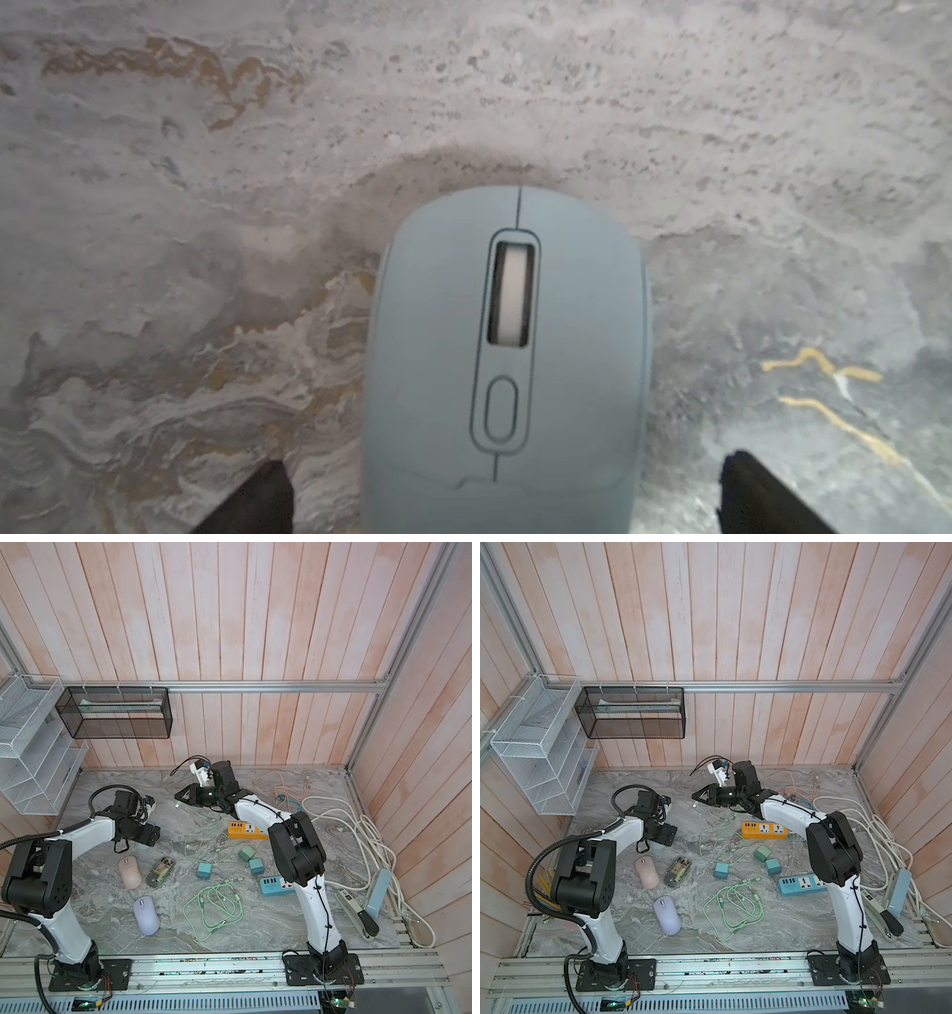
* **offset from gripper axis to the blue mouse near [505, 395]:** left: 0 mm; up: 22 mm
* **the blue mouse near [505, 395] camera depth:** 84 mm
